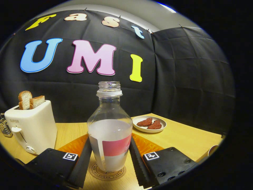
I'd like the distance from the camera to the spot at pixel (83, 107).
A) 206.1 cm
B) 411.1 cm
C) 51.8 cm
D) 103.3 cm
C)
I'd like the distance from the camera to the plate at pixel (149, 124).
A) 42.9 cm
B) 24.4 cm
A)
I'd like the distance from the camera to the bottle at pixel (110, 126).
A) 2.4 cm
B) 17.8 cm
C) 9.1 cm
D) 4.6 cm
C)
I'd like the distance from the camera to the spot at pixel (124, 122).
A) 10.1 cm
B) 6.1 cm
A)
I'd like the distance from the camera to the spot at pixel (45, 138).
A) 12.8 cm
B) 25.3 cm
A)
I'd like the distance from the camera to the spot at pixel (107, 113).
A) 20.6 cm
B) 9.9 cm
B)
